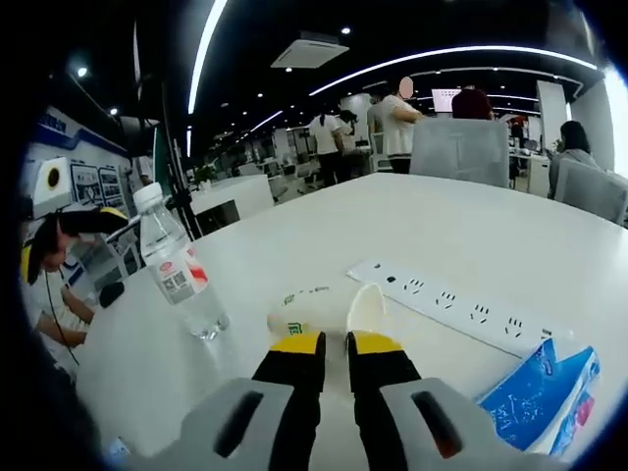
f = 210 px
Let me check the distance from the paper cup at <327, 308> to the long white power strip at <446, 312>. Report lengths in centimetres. around 14 centimetres
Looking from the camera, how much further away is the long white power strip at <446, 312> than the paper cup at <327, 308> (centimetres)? around 5 centimetres
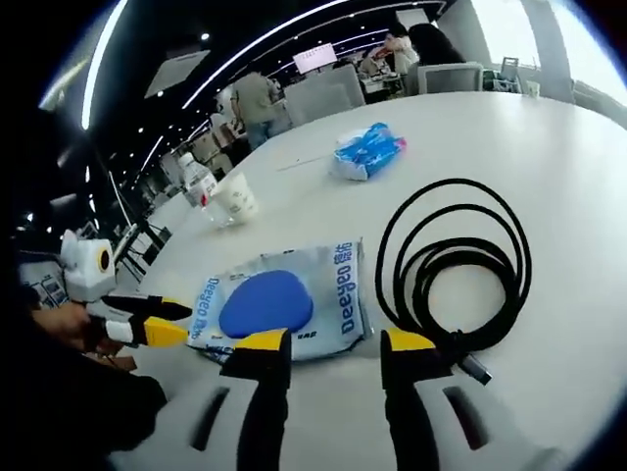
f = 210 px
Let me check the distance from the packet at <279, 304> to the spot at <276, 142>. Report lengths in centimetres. around 94 centimetres
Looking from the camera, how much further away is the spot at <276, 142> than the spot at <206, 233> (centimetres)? around 48 centimetres
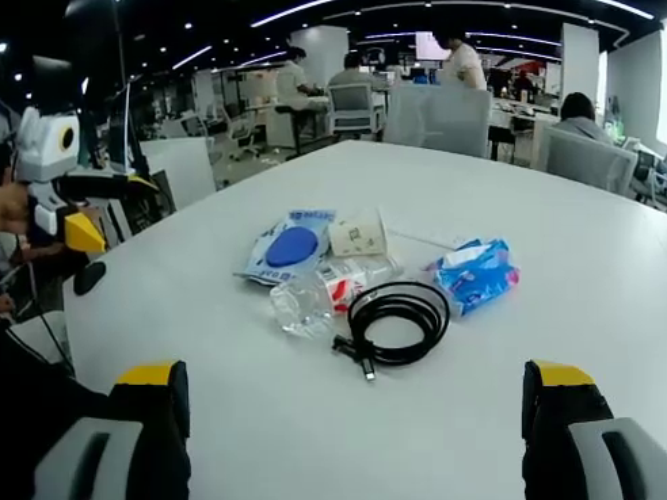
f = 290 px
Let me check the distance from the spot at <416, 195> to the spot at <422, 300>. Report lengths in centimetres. around 37 centimetres
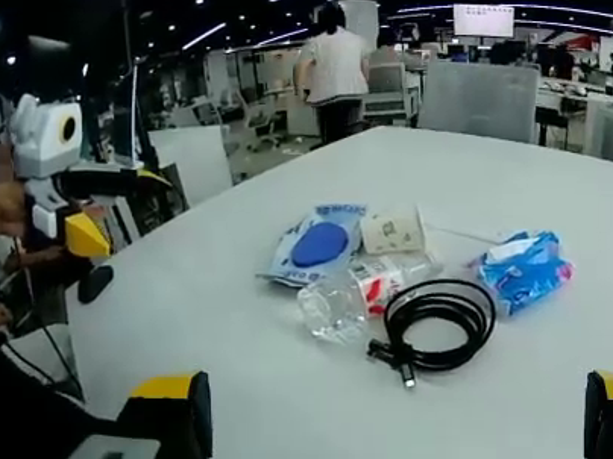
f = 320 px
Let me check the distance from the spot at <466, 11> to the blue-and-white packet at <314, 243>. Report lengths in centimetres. around 367 centimetres
